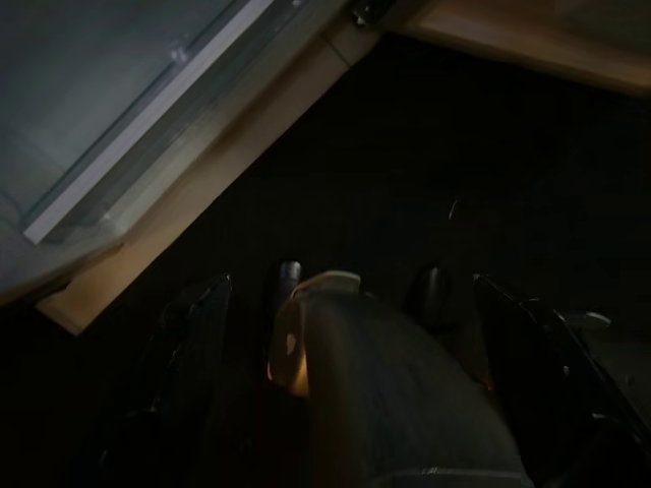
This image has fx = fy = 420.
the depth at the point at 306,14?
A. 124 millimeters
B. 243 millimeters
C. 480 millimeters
C
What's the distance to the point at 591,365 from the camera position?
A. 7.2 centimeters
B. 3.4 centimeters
A
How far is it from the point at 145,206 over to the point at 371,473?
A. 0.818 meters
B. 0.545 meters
B
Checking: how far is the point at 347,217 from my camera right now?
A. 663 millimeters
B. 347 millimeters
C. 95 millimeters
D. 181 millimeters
A
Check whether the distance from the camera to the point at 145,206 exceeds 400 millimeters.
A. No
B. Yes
B
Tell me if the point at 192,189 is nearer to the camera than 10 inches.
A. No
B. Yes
A
